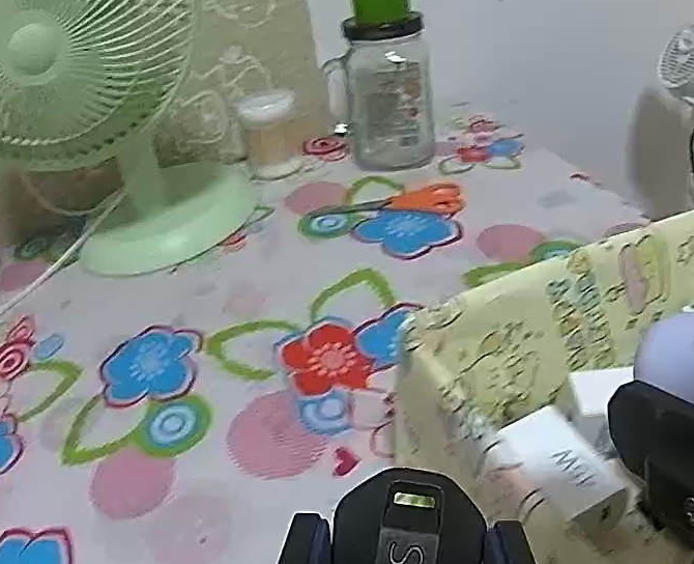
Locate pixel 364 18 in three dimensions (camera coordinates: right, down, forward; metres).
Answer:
(0.011, -0.229, 0.519)

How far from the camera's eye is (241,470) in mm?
324

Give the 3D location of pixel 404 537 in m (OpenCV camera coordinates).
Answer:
(0.010, 0.048, 0.113)

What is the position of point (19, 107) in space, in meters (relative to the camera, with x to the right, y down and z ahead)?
(-0.223, -0.124, 0.382)

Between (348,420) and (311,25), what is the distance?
0.451 m

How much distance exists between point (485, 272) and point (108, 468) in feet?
0.909

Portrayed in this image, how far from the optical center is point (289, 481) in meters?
0.313

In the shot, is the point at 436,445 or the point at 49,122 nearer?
the point at 436,445

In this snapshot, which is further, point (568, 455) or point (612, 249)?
point (612, 249)

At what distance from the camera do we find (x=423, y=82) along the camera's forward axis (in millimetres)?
553

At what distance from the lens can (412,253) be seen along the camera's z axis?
0.467 metres

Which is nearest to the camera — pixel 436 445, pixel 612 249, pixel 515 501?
pixel 515 501

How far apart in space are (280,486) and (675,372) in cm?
23.5

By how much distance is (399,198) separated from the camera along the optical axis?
539mm

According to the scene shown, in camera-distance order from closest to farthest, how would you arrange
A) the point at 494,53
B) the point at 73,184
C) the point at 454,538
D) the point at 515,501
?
the point at 454,538, the point at 515,501, the point at 73,184, the point at 494,53

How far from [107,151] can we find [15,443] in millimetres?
217

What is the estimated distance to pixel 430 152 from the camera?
58.9cm

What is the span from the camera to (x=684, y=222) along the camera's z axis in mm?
285

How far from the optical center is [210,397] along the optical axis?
375mm

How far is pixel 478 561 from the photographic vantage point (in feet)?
0.362

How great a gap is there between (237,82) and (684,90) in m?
0.506

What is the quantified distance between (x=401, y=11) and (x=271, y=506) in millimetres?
414

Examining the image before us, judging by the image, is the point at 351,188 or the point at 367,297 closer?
the point at 367,297
